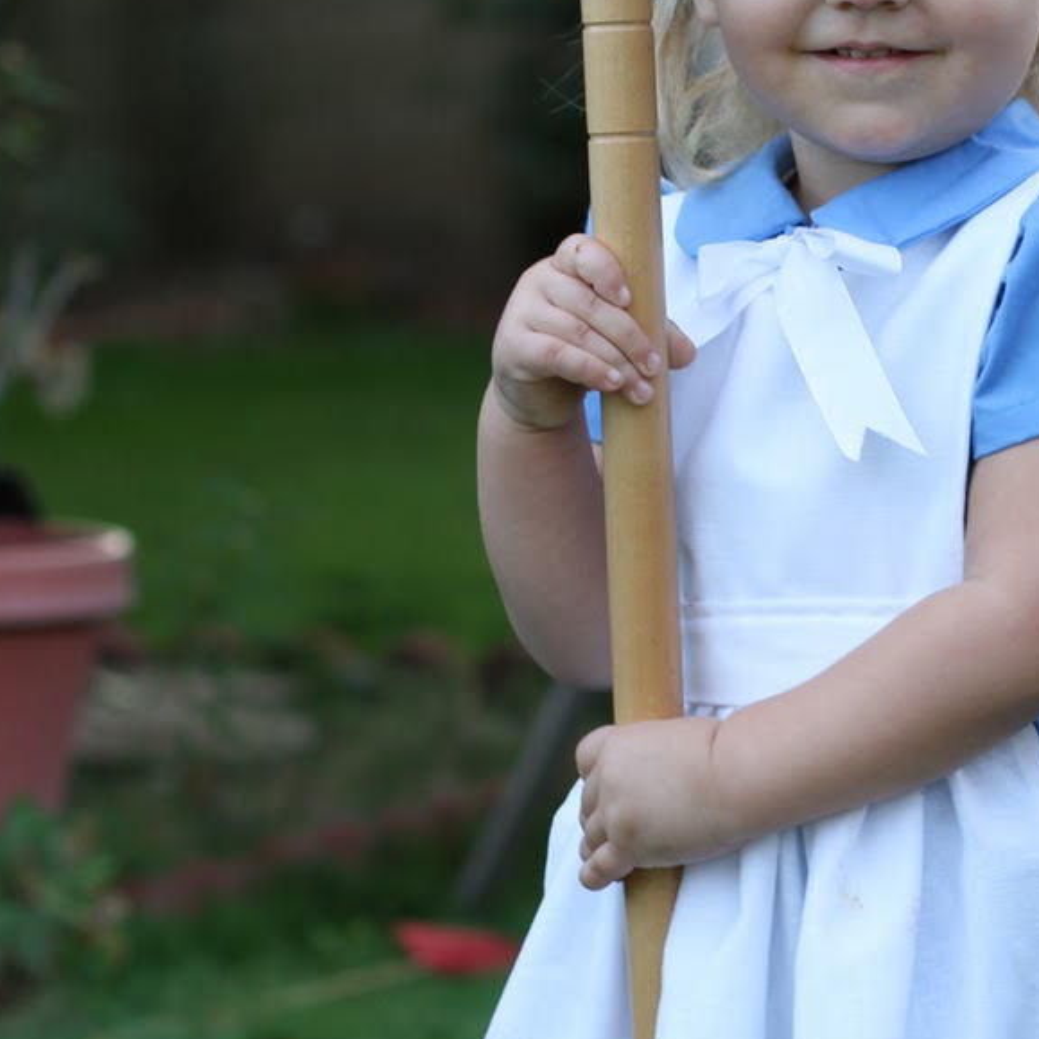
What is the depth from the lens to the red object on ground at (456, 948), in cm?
346.9
